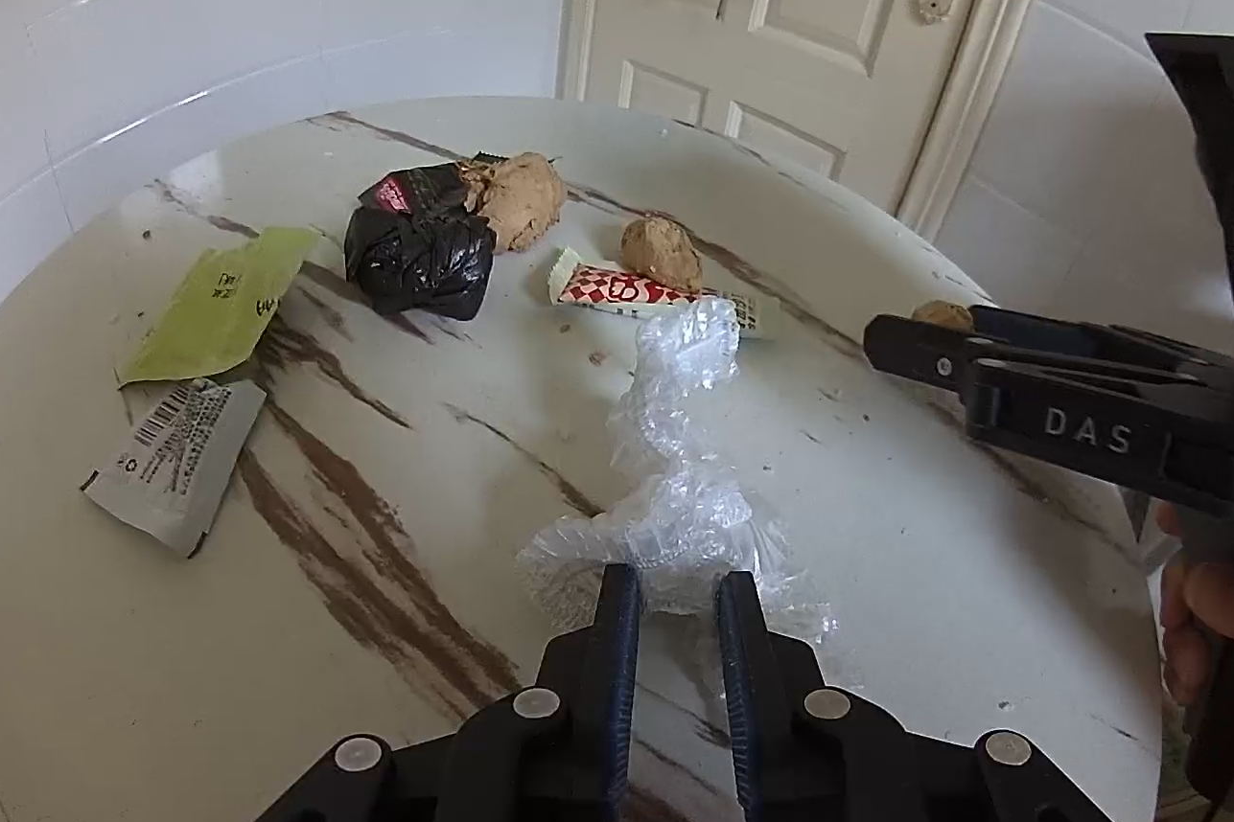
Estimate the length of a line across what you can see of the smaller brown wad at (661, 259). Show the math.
True size: about 2.5 cm
Edges: (653, 282), (677, 222)
Apparent size = sqrt((677 - 653)^2 + (282 - 222)^2) = 65 px
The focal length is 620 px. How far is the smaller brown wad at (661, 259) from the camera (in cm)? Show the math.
Distance = focal length * true size / apparent size = 620 * 2.5 / 65 = 23.8 cm
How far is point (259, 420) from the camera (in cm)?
18.2
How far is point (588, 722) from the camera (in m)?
0.084
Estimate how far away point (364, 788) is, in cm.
6.5
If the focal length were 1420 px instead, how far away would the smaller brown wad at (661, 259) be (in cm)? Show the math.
Distance = focal length * true size / apparent size = 1420 * 2.5 / 65 = 54.6 cm
